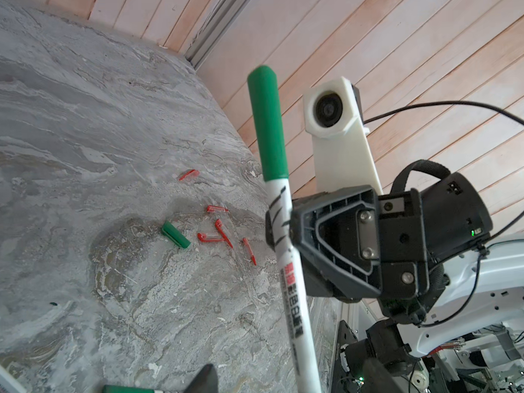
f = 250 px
1. The loose green cap: left or right of the hand?
Left.
2. How far would my fingertips travel in a straight line to get to the green-capped marker?
3.9 cm.
3. Advance the TCP 14 cm along its approach direction: would it remain short of the loose green cap?
Yes.
